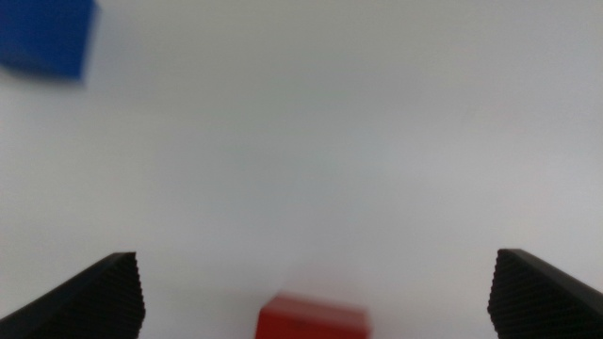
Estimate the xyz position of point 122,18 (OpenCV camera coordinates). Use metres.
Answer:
(-0.115, -0.097, 0.275)

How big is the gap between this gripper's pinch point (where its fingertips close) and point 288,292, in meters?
0.133

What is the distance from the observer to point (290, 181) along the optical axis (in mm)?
253

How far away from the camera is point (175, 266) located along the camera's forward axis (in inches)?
9.96

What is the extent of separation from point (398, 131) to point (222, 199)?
111mm

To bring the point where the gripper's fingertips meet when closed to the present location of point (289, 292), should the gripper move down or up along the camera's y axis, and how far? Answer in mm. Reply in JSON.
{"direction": "down", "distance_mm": 39}

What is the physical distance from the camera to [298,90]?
0.260 m

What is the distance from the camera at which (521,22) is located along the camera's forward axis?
252mm

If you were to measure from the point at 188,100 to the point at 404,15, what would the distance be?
14.2cm

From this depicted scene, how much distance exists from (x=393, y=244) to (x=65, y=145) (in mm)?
209

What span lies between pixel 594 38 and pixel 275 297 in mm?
236

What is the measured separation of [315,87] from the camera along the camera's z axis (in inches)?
10.19

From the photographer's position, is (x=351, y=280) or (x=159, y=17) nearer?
(x=351, y=280)

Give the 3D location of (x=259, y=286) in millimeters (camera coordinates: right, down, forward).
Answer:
(-25, 68, 247)

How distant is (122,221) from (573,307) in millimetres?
239

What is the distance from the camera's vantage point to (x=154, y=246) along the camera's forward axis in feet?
0.839

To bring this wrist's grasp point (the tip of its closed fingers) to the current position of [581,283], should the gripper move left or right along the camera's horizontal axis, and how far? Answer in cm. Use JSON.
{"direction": "right", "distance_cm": 5.5}

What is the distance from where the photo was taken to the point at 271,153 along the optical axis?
0.256 metres

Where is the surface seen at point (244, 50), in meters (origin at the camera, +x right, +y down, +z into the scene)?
(-0.036, -0.074, 0.267)

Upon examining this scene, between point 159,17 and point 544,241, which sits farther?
point 159,17

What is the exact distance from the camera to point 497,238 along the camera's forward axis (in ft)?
0.778

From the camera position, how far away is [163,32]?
0.894 feet

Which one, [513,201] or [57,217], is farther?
[57,217]

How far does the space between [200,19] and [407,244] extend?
18.8 cm

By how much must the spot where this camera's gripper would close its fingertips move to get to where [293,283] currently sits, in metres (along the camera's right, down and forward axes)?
(-0.012, 0.035, 0.126)
